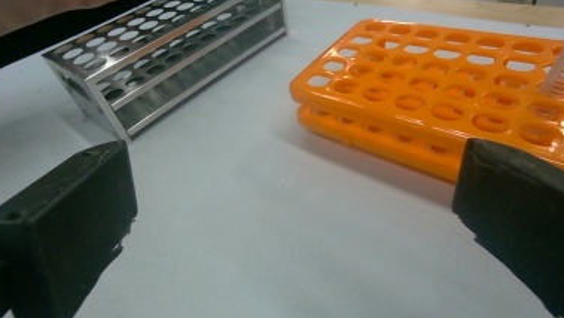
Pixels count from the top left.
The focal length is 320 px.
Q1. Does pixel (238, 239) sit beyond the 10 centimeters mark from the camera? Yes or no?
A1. yes

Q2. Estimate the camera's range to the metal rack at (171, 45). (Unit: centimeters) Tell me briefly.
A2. About 31.6 centimeters from the camera.

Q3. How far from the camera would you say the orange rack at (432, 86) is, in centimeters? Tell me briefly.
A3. 21.7 centimeters.

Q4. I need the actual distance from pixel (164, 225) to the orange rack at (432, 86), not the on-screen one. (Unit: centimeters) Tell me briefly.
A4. Around 20.6 centimeters, point to point.

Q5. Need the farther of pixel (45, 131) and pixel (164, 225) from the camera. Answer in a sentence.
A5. Pixel (45, 131) is the more distant one.

